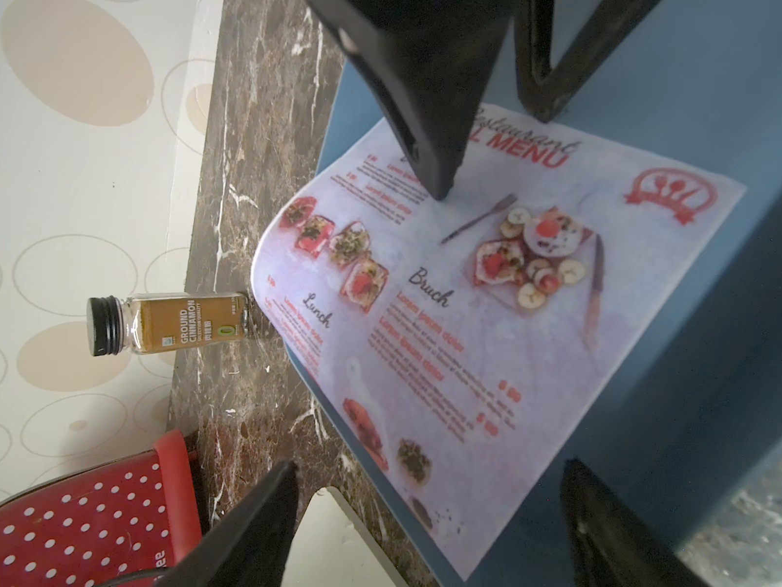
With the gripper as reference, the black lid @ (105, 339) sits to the left.
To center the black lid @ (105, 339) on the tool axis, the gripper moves 9.4 in left and 2.0 in down.
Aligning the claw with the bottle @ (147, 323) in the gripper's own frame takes 8.7 in left and 1.9 in down.
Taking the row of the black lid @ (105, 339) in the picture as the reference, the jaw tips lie below it.
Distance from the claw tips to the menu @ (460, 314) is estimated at 1.8 in.
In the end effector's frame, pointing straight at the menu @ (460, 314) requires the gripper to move up.
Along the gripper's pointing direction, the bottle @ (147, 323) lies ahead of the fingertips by 6.2 in.
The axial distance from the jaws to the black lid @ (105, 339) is 5.5 in.
